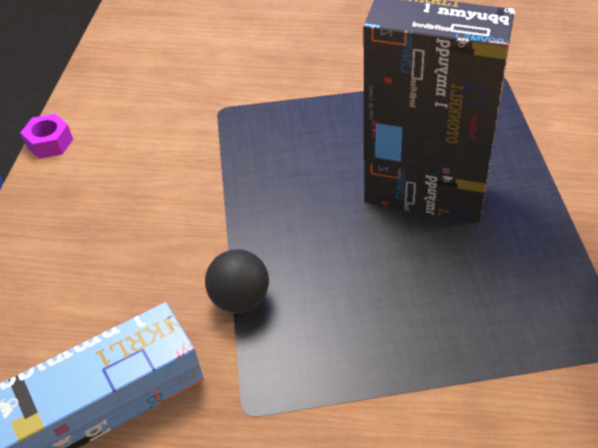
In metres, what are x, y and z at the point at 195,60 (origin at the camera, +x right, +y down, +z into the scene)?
(-0.094, -0.149, 0.736)

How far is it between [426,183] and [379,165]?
0.120 ft

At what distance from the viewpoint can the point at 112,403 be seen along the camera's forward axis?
0.482m

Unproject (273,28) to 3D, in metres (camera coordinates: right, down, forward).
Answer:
(-0.024, -0.187, 0.763)

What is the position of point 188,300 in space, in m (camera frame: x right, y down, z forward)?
(-0.076, 0.053, 0.560)

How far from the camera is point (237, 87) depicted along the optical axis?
0.708 meters

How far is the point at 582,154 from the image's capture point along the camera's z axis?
628 millimetres

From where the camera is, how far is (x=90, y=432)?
48.9 centimetres

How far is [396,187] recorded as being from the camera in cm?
58.5

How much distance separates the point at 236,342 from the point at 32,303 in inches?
5.81

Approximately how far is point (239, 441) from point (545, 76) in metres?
0.420

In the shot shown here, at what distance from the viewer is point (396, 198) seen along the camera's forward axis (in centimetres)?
59.4

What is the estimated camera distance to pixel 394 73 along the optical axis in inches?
19.93

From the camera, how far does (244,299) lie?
52.3cm

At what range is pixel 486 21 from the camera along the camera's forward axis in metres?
0.482
